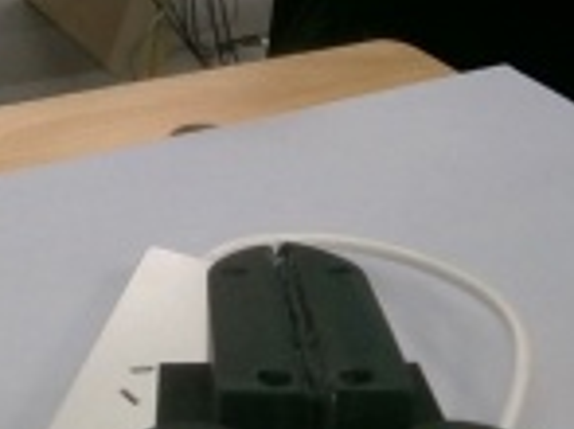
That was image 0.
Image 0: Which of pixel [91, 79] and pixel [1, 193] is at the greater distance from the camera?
Pixel [91, 79].
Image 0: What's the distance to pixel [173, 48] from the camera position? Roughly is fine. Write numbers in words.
One hundred seventy-two centimetres.
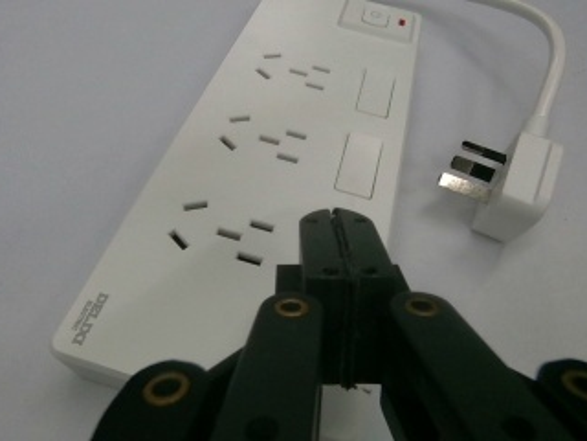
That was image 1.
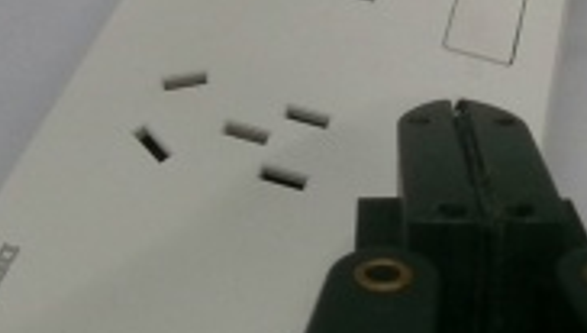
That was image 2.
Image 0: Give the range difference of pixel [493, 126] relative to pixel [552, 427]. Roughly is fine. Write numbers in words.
Twenty-one centimetres.
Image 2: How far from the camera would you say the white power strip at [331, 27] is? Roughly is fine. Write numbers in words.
Thirteen centimetres.
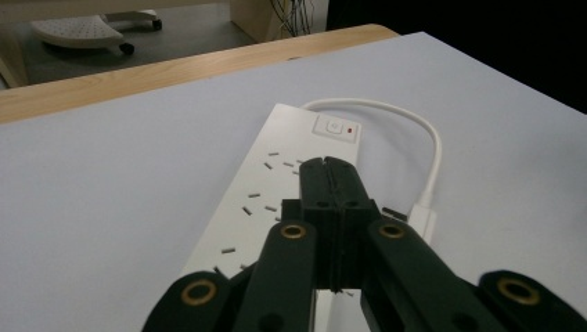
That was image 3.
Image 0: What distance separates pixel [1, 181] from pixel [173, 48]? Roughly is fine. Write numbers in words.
One hundred thirty-six centimetres.
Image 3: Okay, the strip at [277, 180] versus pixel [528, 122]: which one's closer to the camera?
The strip at [277, 180].
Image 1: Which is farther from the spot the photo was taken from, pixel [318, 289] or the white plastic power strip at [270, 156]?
The white plastic power strip at [270, 156].
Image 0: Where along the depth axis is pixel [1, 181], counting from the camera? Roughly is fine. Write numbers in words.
Forty centimetres.
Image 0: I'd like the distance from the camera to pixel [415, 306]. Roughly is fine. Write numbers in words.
Thirty-eight centimetres.
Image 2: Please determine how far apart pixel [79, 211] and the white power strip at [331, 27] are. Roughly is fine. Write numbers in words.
Six centimetres.
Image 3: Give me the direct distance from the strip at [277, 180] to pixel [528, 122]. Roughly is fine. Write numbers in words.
Thirty-three centimetres.
